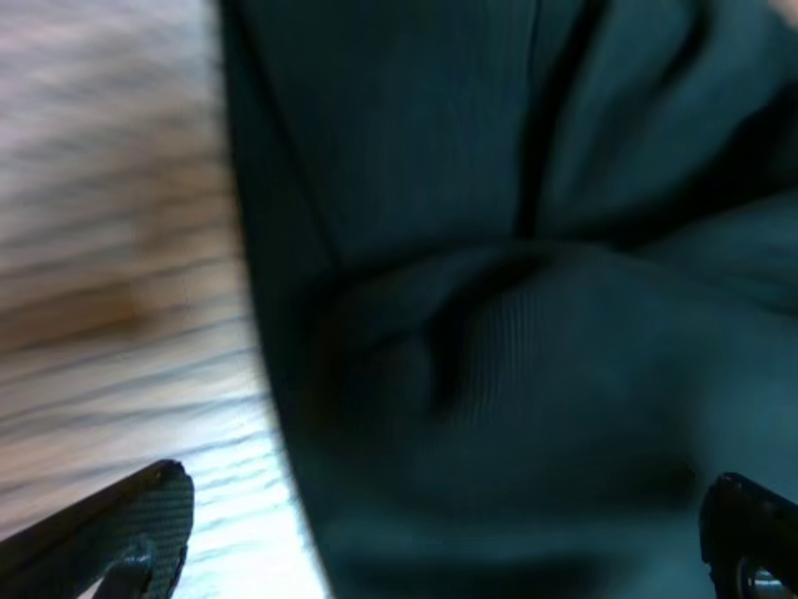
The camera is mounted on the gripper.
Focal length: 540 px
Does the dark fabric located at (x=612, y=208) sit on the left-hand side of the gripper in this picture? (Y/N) N
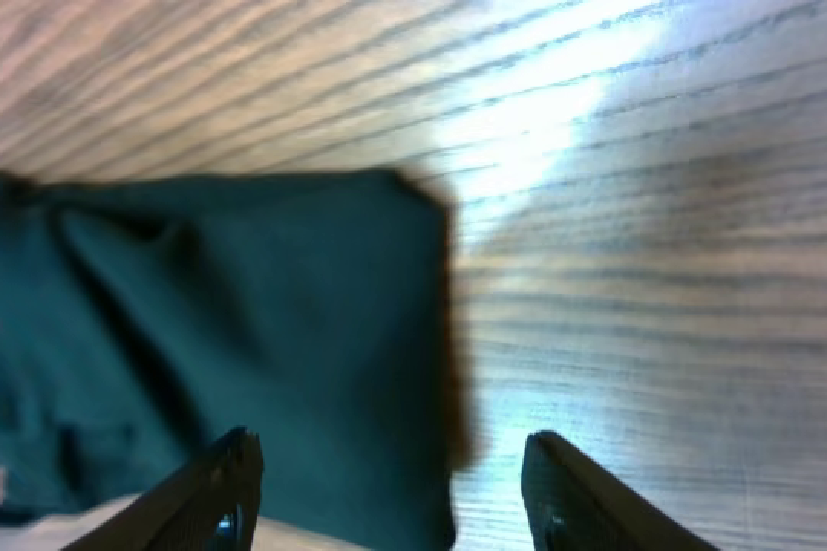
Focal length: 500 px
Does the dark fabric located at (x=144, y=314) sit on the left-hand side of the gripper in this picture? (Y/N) Y
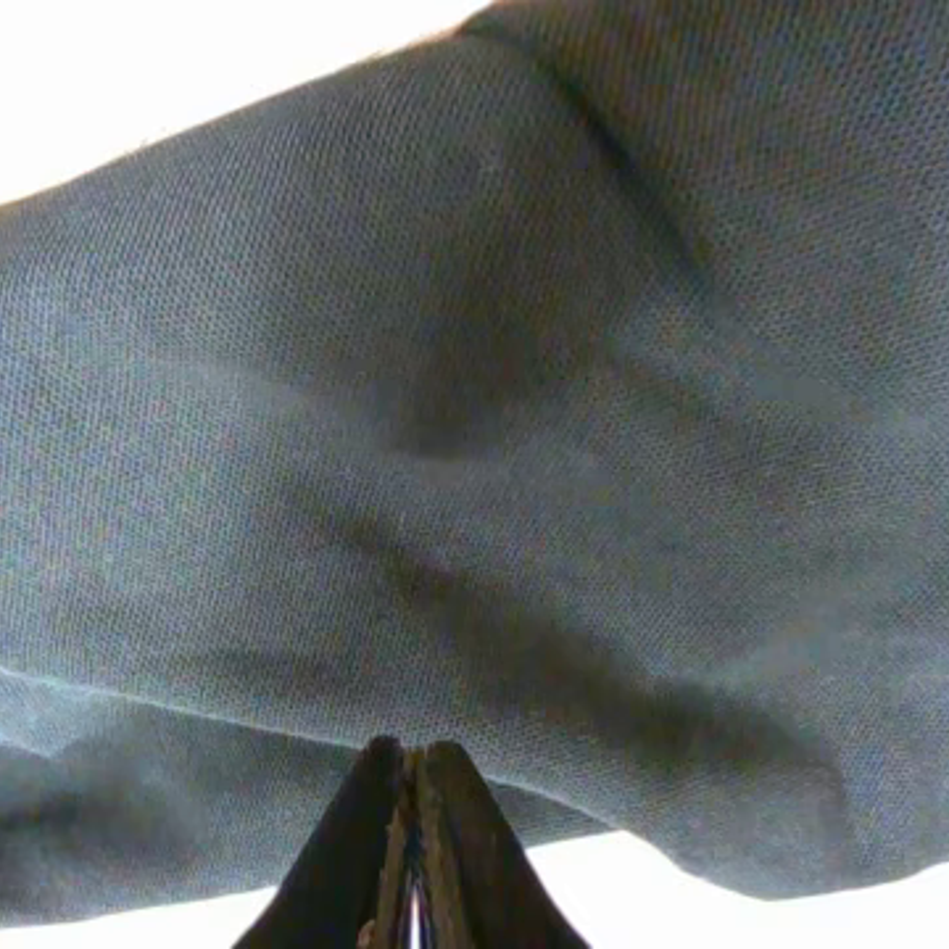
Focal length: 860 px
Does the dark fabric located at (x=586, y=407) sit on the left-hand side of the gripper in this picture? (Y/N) N
